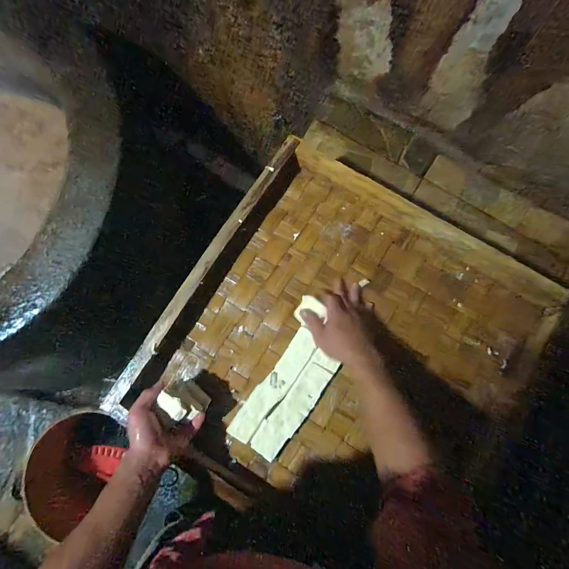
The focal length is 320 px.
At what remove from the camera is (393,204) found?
0.628 m

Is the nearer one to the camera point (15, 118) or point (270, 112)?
point (270, 112)

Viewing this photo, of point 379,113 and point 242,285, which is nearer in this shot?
point 242,285

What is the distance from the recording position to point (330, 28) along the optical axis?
74.3 centimetres

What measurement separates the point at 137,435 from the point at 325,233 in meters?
0.469

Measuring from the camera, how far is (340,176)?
623mm

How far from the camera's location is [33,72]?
961 millimetres

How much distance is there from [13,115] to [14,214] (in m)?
0.306

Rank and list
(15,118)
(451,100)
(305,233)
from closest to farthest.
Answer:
(305,233)
(451,100)
(15,118)

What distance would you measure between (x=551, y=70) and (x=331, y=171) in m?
0.453

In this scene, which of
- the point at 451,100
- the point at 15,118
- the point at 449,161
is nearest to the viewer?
the point at 451,100

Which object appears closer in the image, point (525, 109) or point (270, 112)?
point (525, 109)

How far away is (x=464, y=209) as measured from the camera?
2.643 ft

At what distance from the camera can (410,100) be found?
75.3cm

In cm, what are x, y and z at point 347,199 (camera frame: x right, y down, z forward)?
(12.6, -16.7, 65.4)

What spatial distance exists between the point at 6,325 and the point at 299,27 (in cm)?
94.1

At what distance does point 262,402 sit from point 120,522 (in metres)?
0.255

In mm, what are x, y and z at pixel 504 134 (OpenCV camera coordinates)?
(476, -322, 726)

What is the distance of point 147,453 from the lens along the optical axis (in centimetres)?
44.3

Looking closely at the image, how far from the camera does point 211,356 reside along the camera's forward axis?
1.908 ft

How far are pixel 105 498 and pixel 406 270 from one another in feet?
1.978

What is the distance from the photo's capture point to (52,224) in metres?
0.723

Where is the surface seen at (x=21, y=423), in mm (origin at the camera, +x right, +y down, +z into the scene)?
(-1023, 544, 1183)
